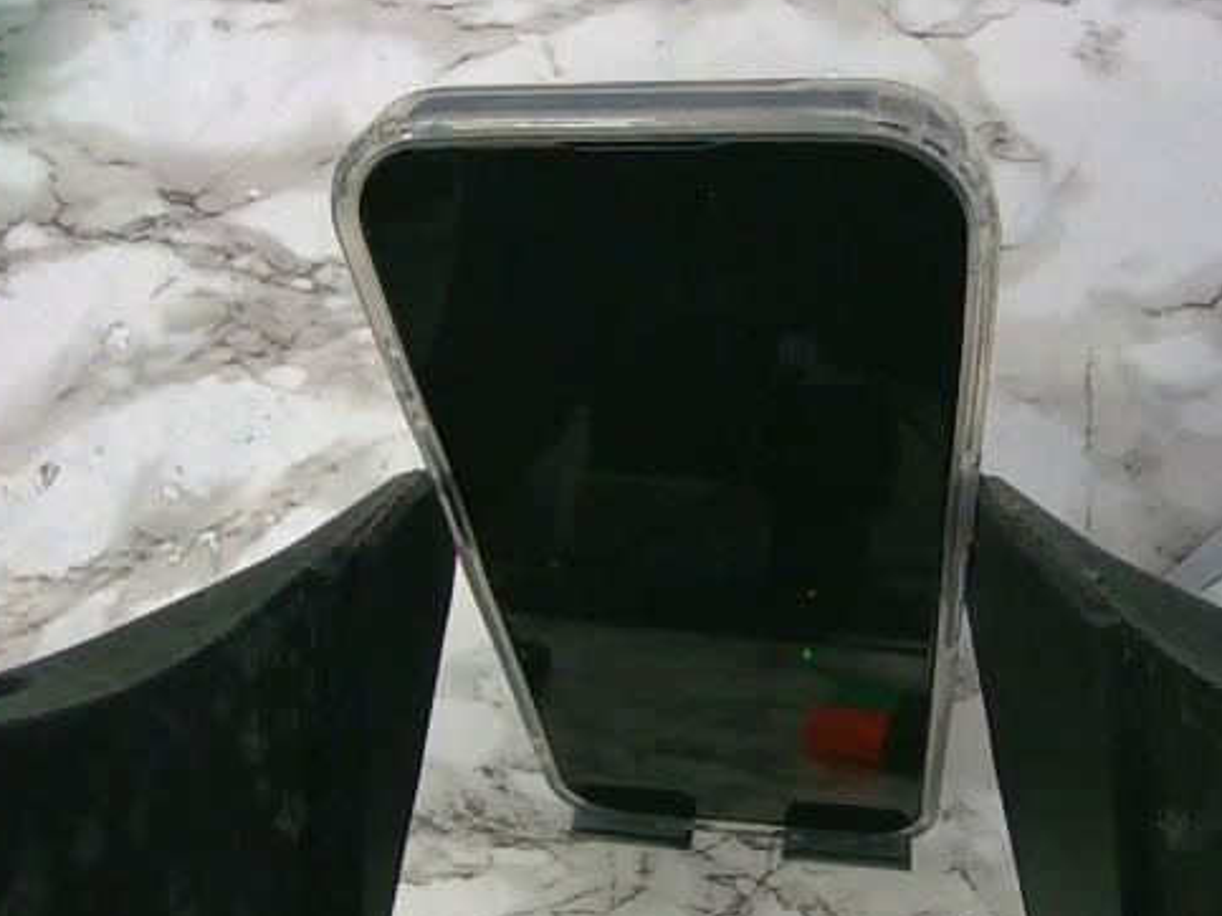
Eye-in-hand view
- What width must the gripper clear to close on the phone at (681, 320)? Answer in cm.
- approximately 7.4 cm
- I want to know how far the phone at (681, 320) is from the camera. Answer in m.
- approximately 0.116 m
